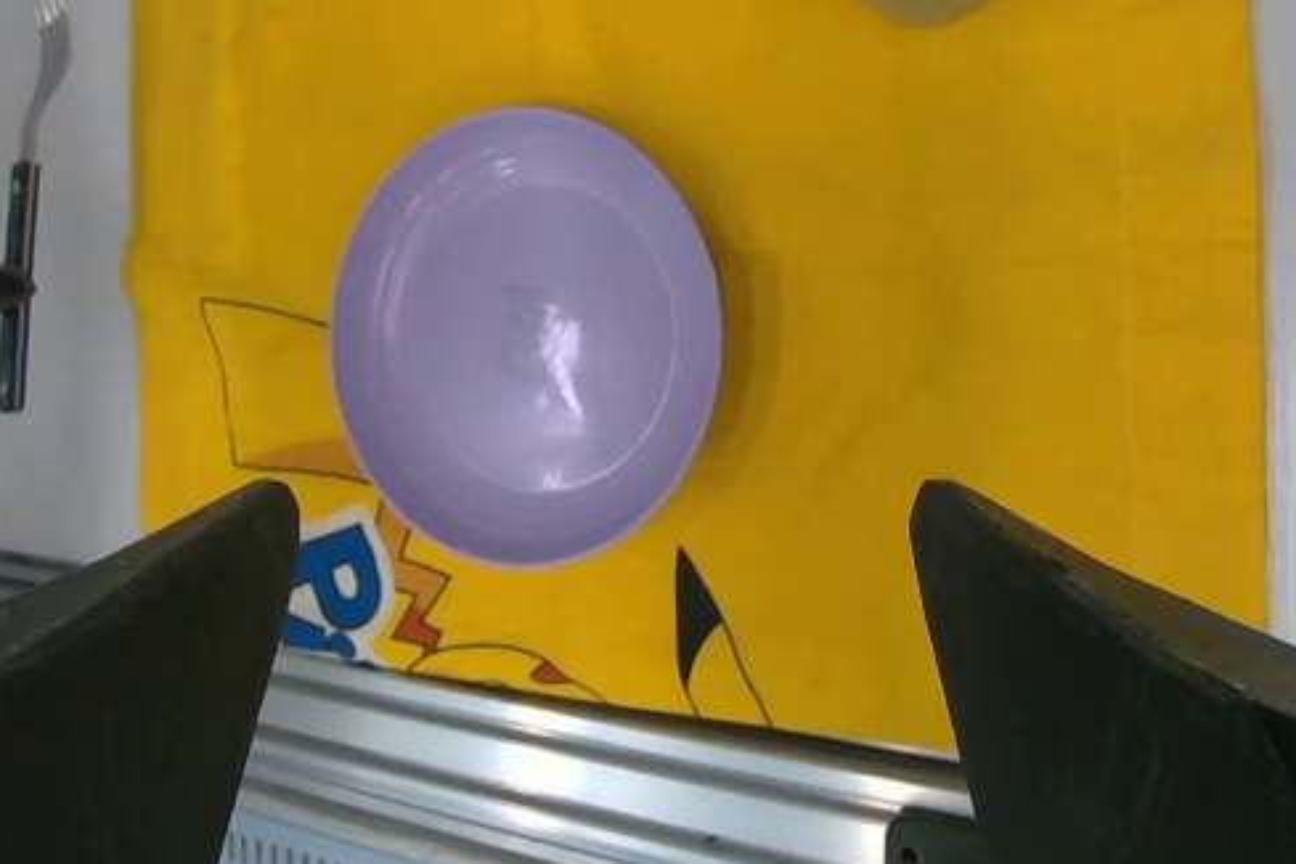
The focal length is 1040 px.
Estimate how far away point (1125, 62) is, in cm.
36.6
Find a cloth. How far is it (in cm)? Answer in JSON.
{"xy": [984, 221], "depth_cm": 38.8}
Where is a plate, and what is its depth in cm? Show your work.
Location: (526, 337)
Endpoints: (527, 109), (527, 565)
Size in pixels = 565 - 109 = 456 px
True size: about 19.8 cm
Distance = focal length * true size / size in pixels = 1040 * 19.8 / 456 = 45.2 cm
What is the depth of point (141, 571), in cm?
10.2
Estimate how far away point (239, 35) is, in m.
0.551
